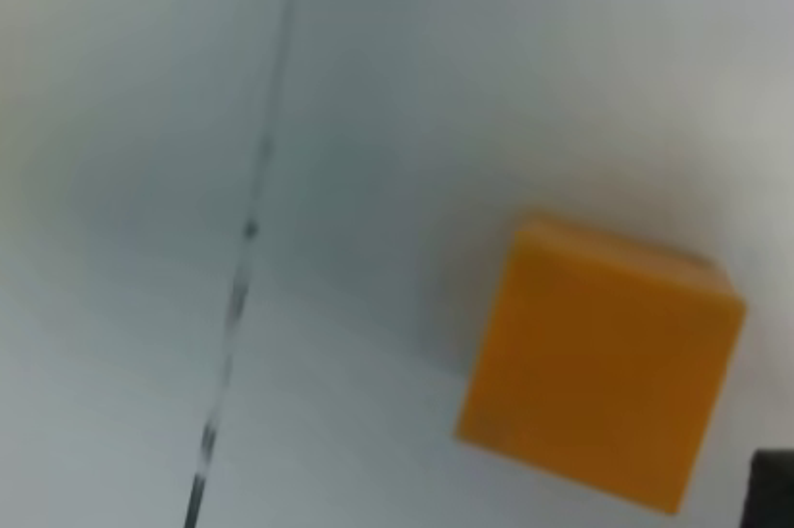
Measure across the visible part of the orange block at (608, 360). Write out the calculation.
True size: about 3.9 cm
Opposite edges: (492, 322), (715, 396)
Apparent size = sqrt((715 - 492)^2 + (396 - 322)^2) = 235 px
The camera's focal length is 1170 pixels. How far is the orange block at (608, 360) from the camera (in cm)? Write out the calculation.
Depth = focal length * true size / apparent size = 1170 * 3.9 / 235 = 19.4 cm
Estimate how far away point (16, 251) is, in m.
0.272
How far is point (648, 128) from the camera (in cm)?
22.9
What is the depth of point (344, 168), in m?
0.247
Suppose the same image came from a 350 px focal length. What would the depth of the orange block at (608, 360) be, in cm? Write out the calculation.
Depth = focal length * true size / apparent size = 350 * 3.9 / 235 = 5.8 cm
